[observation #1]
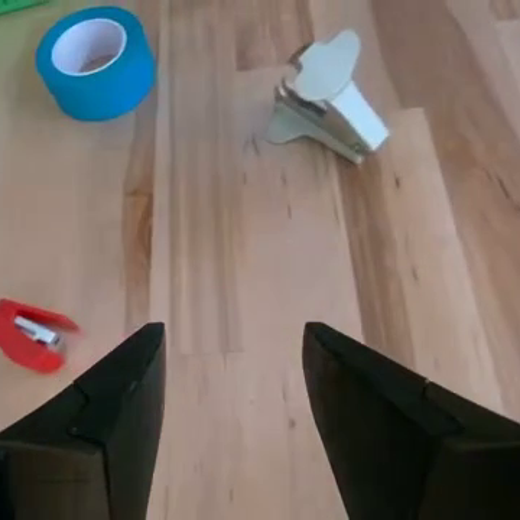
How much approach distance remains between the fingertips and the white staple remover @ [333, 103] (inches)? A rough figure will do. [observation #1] approximately 4 inches
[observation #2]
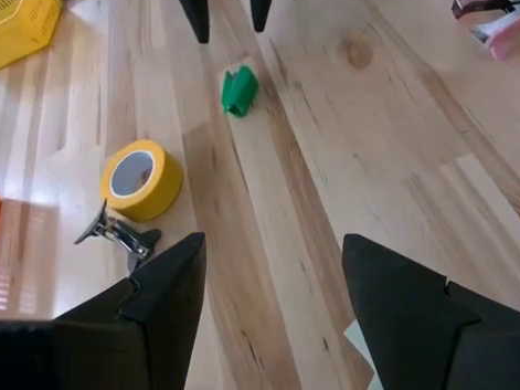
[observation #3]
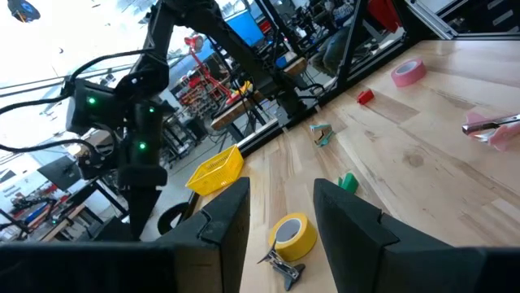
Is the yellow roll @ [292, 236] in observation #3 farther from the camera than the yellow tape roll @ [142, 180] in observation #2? yes
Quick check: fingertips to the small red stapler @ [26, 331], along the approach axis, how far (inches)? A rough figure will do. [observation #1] approximately 3 inches
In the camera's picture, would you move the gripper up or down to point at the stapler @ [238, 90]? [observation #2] up
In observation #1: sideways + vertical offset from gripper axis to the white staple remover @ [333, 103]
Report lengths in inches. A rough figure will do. 2 inches to the right / 2 inches up
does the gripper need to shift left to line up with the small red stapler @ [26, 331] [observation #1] yes
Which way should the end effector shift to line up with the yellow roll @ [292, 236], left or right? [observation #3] right
